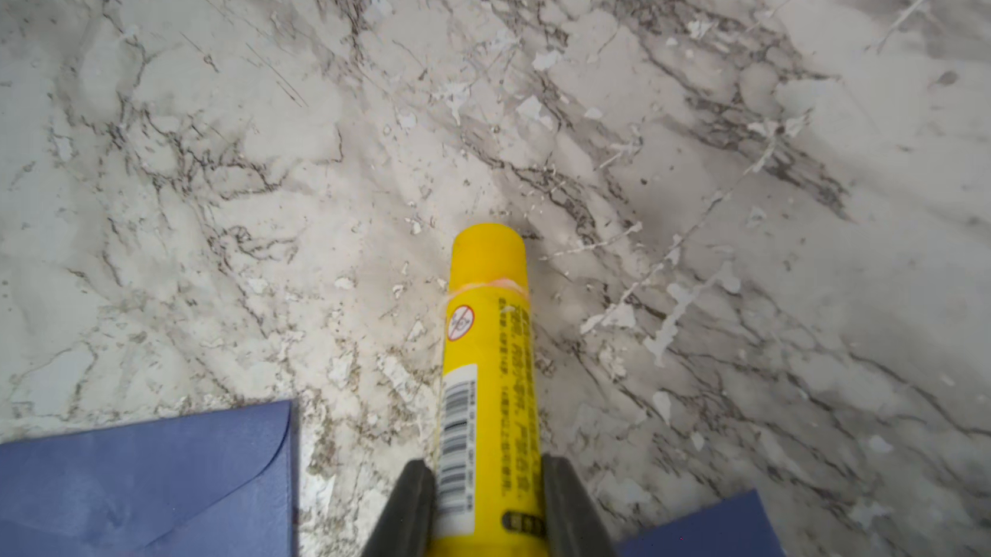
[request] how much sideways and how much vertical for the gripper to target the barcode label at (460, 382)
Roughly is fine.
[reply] In the plane at right angles to the fingers, the tool must move to align with the barcode label by 0.00 m to the left and 0.02 m up.
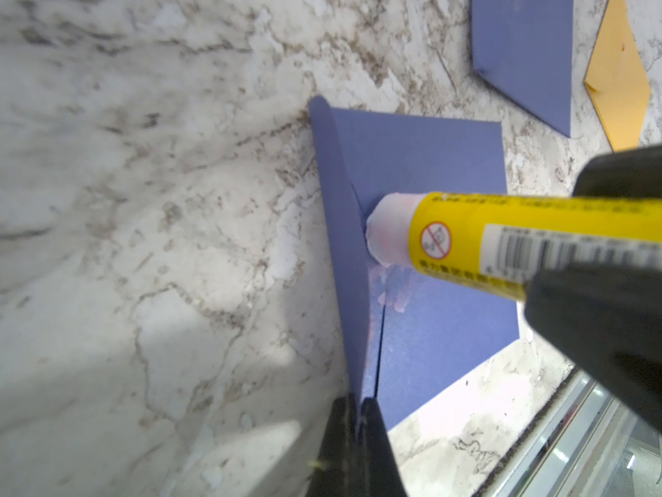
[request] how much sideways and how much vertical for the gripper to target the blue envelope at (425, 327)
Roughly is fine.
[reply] In the plane at right angles to the fingers, the tool must move to align with the blue envelope at (425, 327) by 0.03 m to the right and 0.01 m up.
